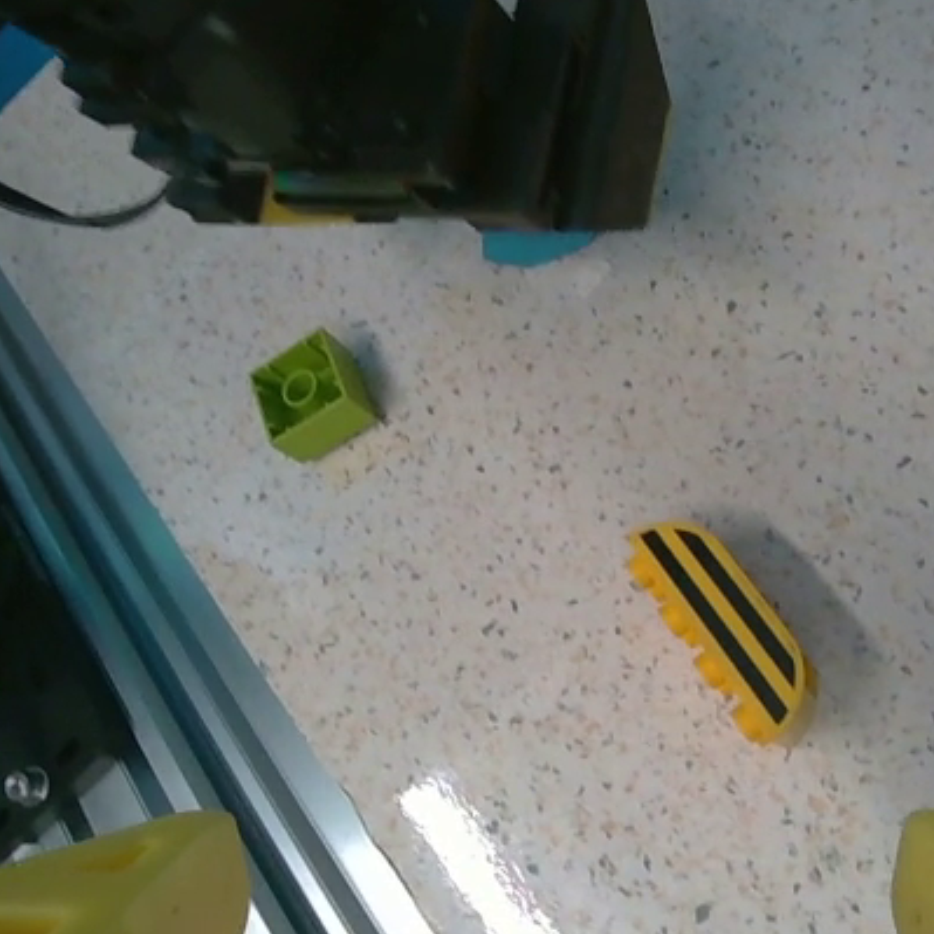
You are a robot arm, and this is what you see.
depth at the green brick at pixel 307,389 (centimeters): 31
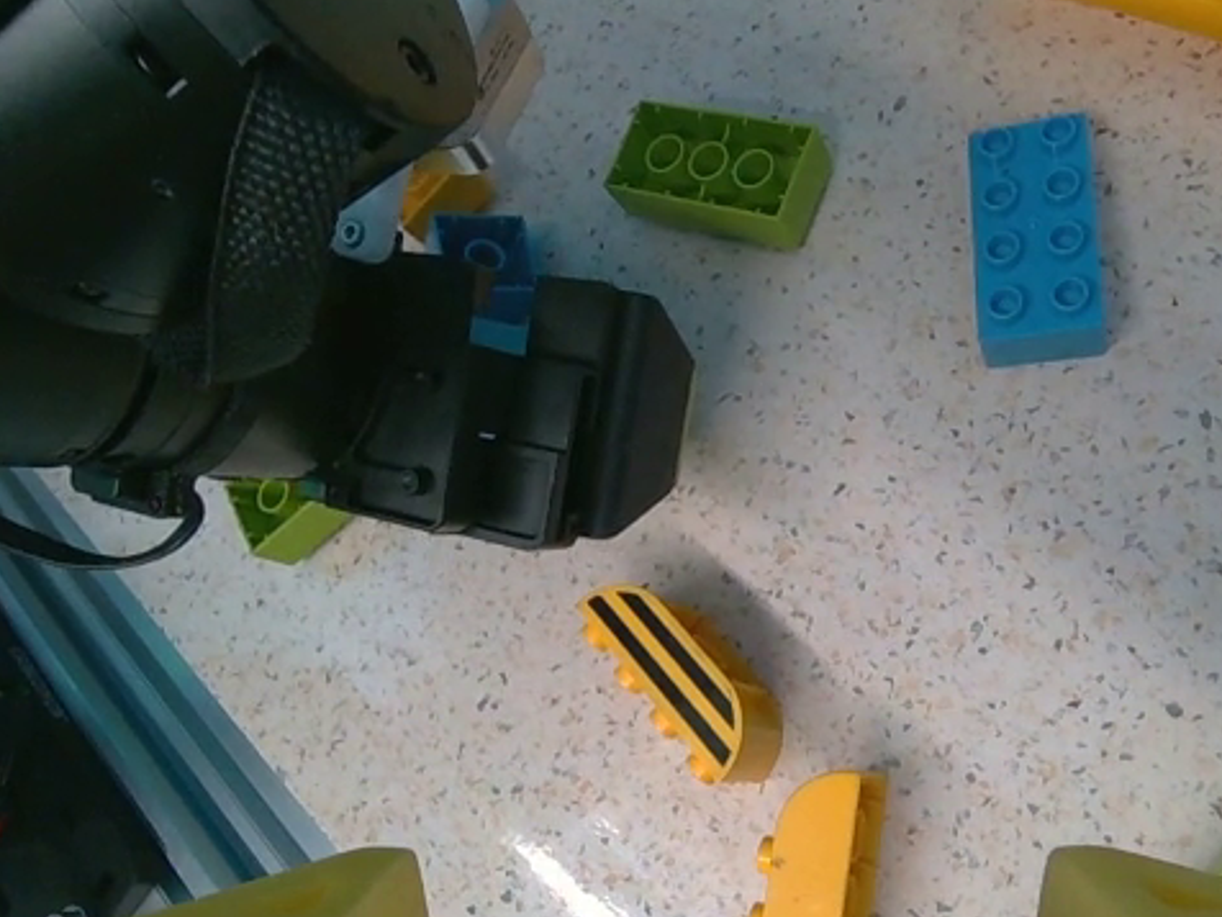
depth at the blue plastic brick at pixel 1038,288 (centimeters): 26
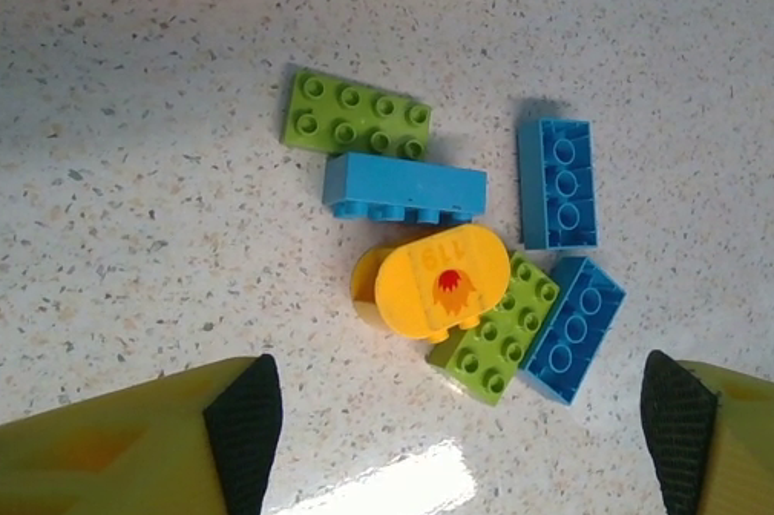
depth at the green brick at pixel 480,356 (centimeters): 26
